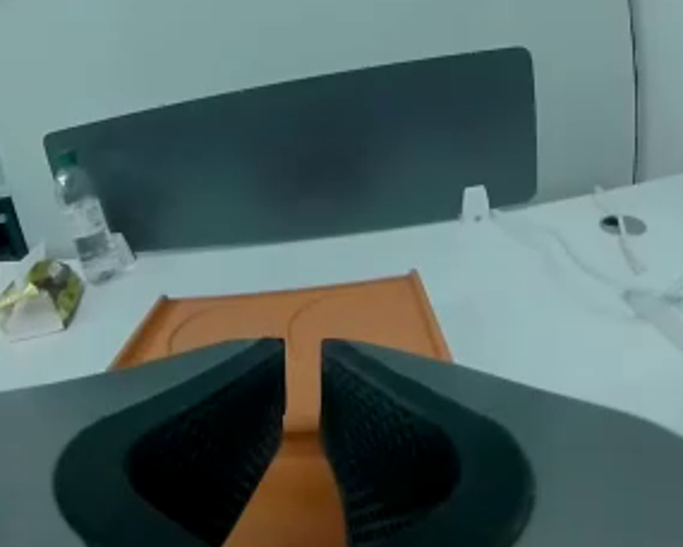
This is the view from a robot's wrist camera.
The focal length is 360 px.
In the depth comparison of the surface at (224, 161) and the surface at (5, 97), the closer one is the surface at (224, 161).
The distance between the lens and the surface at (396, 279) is 0.34 metres.
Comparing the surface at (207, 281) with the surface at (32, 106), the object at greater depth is the surface at (32, 106).
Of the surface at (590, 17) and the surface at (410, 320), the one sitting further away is the surface at (590, 17).
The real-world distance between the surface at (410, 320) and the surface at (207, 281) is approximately 0.35 metres.
